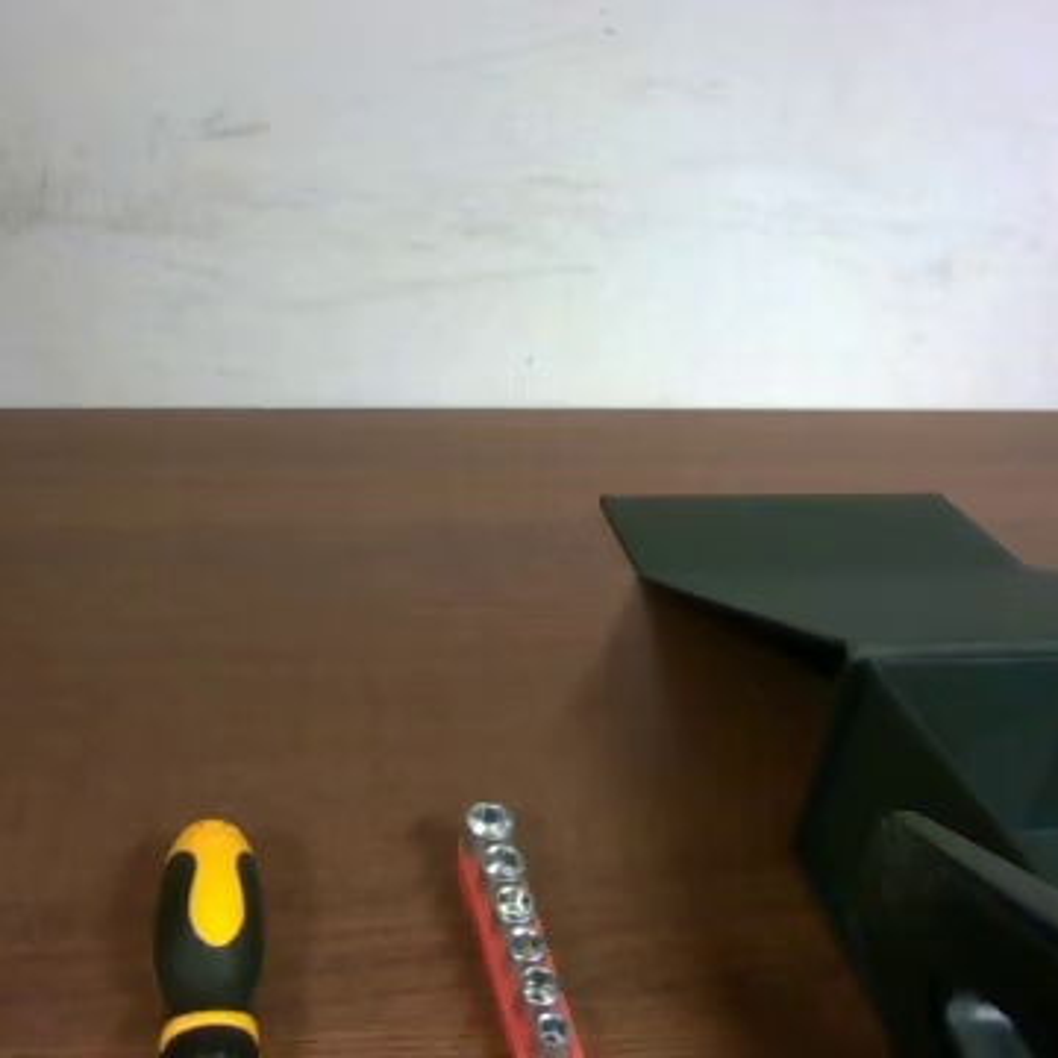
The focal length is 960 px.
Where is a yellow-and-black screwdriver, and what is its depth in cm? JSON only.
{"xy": [213, 886], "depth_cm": 26.6}
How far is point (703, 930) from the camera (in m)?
0.30
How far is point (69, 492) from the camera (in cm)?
52.6
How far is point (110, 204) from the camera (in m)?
0.56
